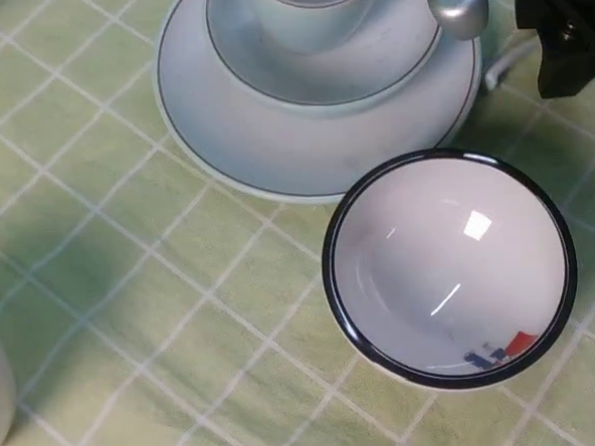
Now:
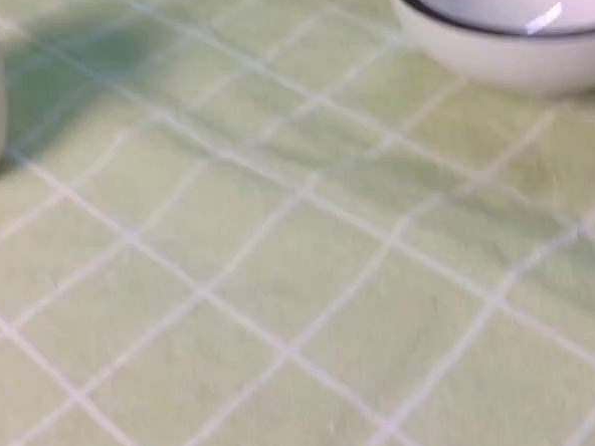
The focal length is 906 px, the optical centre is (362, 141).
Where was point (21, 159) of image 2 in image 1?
[29, 413]
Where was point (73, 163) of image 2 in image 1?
[74, 418]
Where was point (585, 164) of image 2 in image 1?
[476, 425]
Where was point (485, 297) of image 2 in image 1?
out of view
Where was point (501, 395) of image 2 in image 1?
out of view
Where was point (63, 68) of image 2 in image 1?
[39, 296]
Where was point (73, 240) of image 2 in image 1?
out of view
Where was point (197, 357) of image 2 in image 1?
out of view
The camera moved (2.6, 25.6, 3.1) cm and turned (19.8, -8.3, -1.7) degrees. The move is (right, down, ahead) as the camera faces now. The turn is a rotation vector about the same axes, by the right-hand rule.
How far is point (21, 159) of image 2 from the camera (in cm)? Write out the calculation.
In image 1: (29, 413)
Lens distortion: small
With the camera's turn undone = (29, 413) rotated by (-19.8, 8.3, 1.7) degrees = (113, 777)
Disparity in y = 777 - 159 = 618 px
Pixels from centre = 777 - 141 = 636 px
Depth = (focal length * move down - pixels from centre * move ahead) / disparity = (906 * 25.6 - 636 * 3.1) / 618 = (23193.6 - 1971.6) / 618 = 21222 / 618 = 34.3 cm
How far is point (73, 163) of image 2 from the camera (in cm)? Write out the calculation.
In image 1: (74, 418)
Lens distortion: small
With the camera's turn undone = (74, 418) rotated by (-19.8, 8.3, 1.7) degrees = (161, 789)
Disparity in y = 789 - 163 = 626 px
Pixels from centre = 789 - 141 = 648 px
Depth = (focal length * move down - pixels from centre * move ahead) / disparity = (906 * 25.6 - 648 * 3.1) / 626 = (23193.6 - 2008.8) / 626 = 21184.8 / 626 = 33.8 cm
